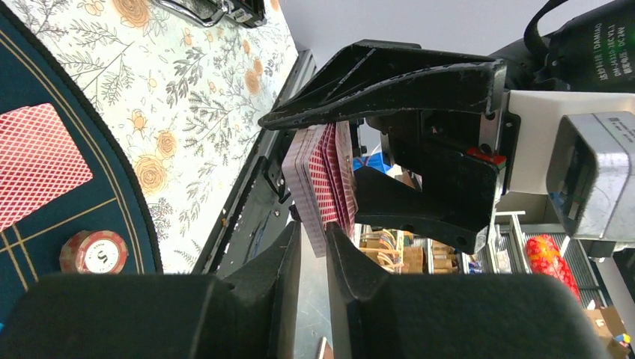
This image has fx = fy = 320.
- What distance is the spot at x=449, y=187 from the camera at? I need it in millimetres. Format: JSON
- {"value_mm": 198}
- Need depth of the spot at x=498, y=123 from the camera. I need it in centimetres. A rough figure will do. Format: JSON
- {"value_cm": 16}
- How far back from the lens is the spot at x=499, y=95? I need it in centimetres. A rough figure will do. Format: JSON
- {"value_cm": 14}
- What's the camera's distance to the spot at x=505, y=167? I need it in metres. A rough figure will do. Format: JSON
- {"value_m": 0.17}
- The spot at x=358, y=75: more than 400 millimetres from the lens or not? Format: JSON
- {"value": false}
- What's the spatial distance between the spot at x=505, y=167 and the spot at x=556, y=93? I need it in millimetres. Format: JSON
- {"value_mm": 43}
